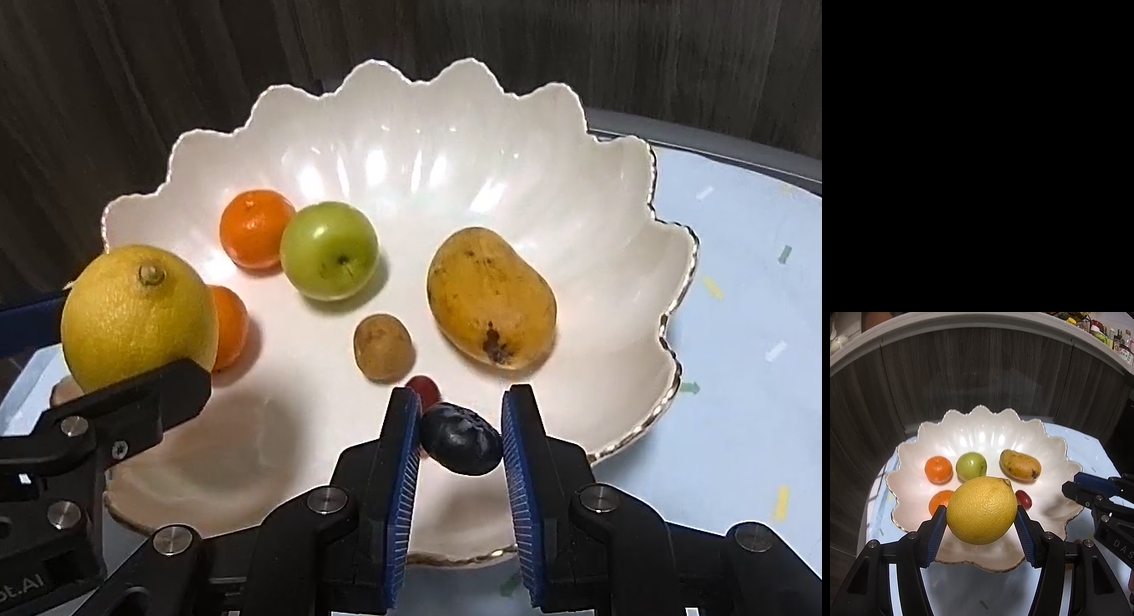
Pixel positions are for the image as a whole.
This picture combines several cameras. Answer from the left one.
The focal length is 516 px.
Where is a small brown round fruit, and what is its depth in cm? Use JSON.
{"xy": [383, 348], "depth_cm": 21.3}
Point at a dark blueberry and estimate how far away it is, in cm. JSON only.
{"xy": [462, 436], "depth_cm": 11.3}
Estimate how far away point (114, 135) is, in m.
0.674
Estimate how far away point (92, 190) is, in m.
0.659
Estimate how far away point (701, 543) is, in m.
0.070
